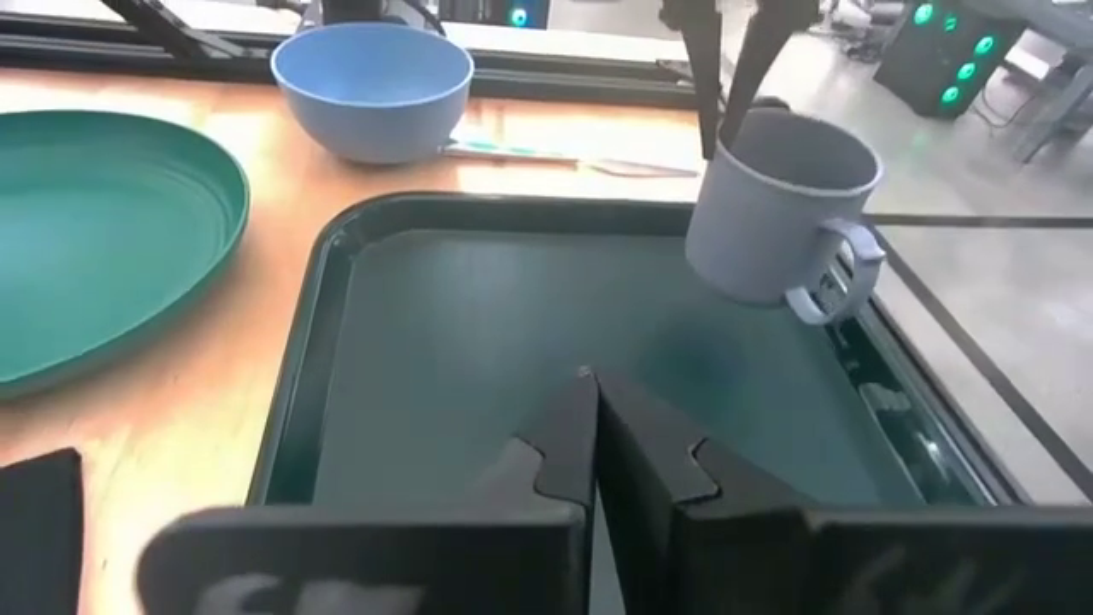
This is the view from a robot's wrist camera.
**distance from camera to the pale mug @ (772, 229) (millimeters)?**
286 mm

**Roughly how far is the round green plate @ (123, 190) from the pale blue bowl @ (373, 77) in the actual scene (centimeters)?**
21.2 cm

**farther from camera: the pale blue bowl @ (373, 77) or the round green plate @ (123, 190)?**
the pale blue bowl

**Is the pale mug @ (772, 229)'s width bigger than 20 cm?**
no

